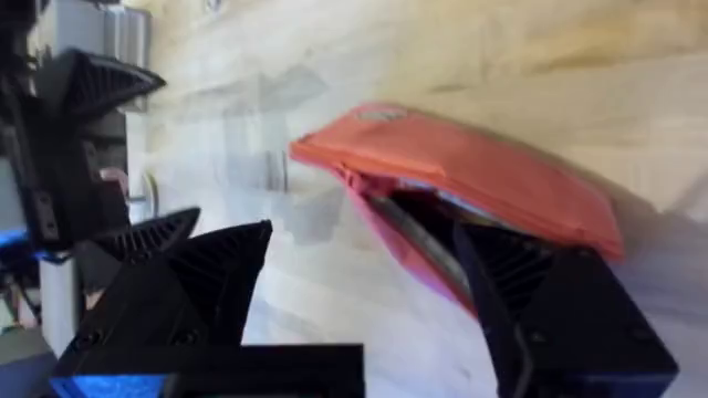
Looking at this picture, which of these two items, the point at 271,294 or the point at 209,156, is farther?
the point at 209,156

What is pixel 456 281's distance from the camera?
0.222 metres

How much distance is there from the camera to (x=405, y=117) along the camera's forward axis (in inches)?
11.62

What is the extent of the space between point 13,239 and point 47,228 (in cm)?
4.7

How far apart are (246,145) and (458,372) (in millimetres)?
364

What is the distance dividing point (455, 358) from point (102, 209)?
1.026 feet

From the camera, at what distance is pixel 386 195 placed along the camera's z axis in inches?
10.02

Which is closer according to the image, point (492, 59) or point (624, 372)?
point (624, 372)

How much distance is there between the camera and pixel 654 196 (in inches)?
8.63

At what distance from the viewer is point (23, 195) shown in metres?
0.306

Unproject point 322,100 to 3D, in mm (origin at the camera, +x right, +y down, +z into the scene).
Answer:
(-37, -95, 409)

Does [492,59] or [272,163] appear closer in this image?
[492,59]

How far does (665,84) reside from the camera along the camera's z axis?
213 millimetres

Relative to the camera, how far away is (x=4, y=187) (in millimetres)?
304

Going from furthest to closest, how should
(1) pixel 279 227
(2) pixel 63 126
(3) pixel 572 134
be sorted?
(1) pixel 279 227
(2) pixel 63 126
(3) pixel 572 134

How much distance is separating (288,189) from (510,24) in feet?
0.933

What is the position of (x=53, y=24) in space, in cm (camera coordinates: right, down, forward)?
(-55.9, -31.0, 73.9)

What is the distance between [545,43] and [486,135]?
0.222 ft

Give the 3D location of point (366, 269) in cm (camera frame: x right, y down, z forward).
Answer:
(0.7, 7.1, 37.7)

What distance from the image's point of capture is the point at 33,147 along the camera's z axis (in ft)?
0.995

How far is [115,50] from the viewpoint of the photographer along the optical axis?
753 mm

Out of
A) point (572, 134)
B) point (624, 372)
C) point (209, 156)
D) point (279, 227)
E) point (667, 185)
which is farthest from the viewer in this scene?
point (209, 156)

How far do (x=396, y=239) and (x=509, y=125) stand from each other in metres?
0.112
